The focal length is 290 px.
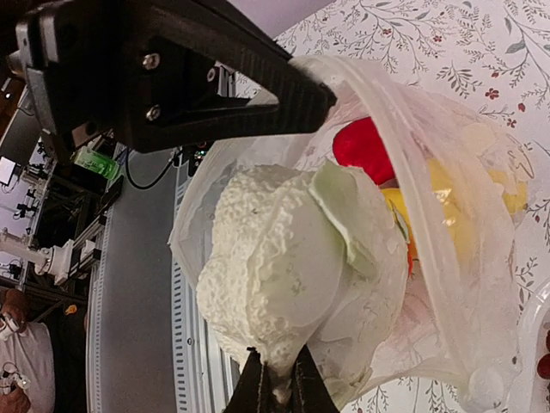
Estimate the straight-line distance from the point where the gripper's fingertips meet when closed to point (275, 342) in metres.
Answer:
0.020

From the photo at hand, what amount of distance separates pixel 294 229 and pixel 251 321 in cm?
2.9

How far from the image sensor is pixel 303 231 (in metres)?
0.083

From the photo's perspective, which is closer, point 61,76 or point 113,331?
point 61,76

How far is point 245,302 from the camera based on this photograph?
0.080m

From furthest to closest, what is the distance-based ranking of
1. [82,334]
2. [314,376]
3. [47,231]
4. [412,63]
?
[47,231], [82,334], [412,63], [314,376]

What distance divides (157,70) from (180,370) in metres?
0.433

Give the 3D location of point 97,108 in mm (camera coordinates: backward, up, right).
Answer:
(-95, 37, -69)

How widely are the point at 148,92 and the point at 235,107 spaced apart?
0.033m

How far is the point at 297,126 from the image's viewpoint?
93mm

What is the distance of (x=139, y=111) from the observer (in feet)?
0.319

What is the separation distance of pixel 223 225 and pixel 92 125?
0.068 m

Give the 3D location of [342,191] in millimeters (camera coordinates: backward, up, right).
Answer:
(-89, 4, 20)

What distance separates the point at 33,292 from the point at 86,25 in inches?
134.11

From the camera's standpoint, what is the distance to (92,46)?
0.074m

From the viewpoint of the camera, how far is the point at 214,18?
81 millimetres

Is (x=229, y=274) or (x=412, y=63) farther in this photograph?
(x=412, y=63)

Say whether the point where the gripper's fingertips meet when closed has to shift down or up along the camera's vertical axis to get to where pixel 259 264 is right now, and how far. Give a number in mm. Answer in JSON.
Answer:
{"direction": "up", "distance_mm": 36}

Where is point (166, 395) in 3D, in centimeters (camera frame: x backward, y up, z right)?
(-38.3, -30.8, -17.8)

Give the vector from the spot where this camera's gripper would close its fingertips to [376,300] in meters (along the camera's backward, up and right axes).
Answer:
(-0.003, 0.018, 0.034)

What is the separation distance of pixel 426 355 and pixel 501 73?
31.7cm

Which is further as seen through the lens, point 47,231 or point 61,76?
point 47,231

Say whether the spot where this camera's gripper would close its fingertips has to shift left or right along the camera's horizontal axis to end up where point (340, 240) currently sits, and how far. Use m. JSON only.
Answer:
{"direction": "right", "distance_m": 0.018}

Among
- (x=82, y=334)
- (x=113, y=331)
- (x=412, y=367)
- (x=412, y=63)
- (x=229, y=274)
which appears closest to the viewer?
(x=229, y=274)

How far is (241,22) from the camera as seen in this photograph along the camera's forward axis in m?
0.089

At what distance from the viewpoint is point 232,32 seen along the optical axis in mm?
80

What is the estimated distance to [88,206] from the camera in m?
3.202
